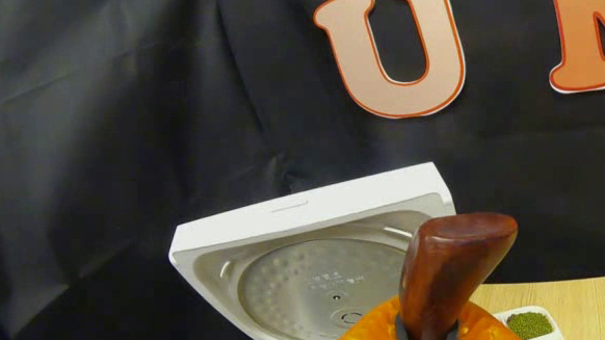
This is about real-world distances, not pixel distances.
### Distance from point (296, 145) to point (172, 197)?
Approx. 35.7 cm.

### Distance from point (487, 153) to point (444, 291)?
Approx. 55.9 cm.

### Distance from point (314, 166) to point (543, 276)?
Approx. 64.3 cm.

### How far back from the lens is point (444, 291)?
Approx. 8.0 cm.

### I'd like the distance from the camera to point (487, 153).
Approx. 54.5 cm.

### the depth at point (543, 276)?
Approx. 56.8 cm.

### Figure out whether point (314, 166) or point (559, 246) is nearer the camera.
Point (559, 246).

